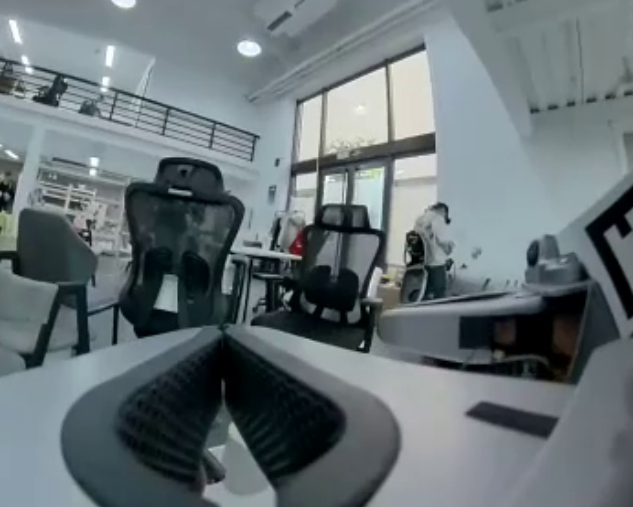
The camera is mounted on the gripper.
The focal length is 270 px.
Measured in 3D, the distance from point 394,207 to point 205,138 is 4.26 metres.
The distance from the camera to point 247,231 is 6.15 metres.
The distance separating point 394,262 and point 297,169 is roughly 2.94 metres.
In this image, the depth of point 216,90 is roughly 5.51 metres.
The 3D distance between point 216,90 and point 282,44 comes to 1.92 metres.
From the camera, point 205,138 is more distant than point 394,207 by 0.93 metres.
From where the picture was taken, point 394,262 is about 4.55 metres away.
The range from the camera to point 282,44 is 5.07 metres.
